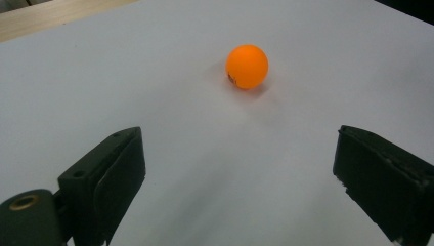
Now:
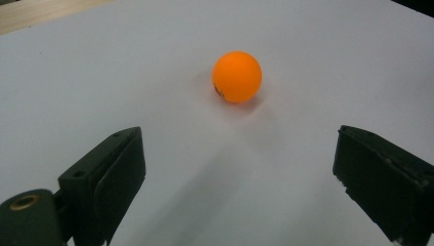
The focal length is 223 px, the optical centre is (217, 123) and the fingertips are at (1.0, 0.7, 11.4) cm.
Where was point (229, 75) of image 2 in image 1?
[241, 64]
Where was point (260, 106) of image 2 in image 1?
[266, 92]
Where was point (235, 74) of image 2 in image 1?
[246, 63]
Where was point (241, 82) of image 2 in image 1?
[251, 70]
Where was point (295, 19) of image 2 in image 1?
[297, 19]
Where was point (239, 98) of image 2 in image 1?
[248, 85]
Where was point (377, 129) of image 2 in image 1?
[369, 118]
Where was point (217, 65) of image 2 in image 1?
[230, 55]
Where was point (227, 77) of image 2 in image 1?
[239, 66]
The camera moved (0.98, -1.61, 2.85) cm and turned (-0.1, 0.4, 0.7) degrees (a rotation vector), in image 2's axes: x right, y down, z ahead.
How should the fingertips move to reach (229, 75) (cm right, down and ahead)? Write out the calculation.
In image 1: (241, 64)
Lens distortion: small
With the camera's turn undone = (241, 64) rotated by (0.1, -0.4, -0.7) degrees = (239, 63)
Shift in y = 63 − 75 = -12 px
Pixels from centre = 63 − 123 = -60 px
Depth = (focal length × move down − pixels from centre × move ahead) ÷ shift = (223 × (-1.61) − (-60) × 2.85) ÷ (-12) = (-359.03 − (-171)) ÷ (-12) = -188.03 ÷ (-12) = 15.7 cm
Right of the camera = (x − centre x) × depth ÷ focal length = (229 − 217) × 15.7 ÷ 223 = 0.8 cm
Down from the camera = (y − centre y) × depth ÷ focal length = (75 − 123) × 15.7 ÷ 223 = -3.4 cm
From the fingertips = (right, down, depth) − fingertips = (0.8, -3.4, 15.7) − (1.0, 0.7, 11.4) = (-0.2, -4.1, 4.3) cm
Is that point where the fingertips would close? no
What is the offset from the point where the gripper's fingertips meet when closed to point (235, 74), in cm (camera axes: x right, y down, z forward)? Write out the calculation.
In image 1: (246, 63)
Lens distortion: small
With the camera's turn undone = (246, 63) rotated by (0.1, -0.4, -0.7) degrees = (244, 62)
Shift in y = 62 − 74 = -12 px
Pixels from centre = 62 − 123 = -61 px
Depth = (focal length × move down − pixels from centre × move ahead) ÷ shift = (223 × (-1.61) − (-61) × 2.85) ÷ (-12) = (-359.03 − (-173.85)) ÷ (-12) = -185.18 ÷ (-12) = 15.4 cm
Right of the camera = (x − centre x) × depth ÷ focal length = (235 − 217) × 15.4 ÷ 223 = 1.2 cm
Down from the camera = (y − centre y) × depth ÷ focal length = (74 − 123) × 15.4 ÷ 223 = -3.4 cm
From the fingertips = (right, down, depth) − fingertips = (1.2, -3.4, 15.4) − (1.0, 0.7, 11.4) = (0.2, -4.1, 4.0) cm
Is that point where the fingertips would close? no
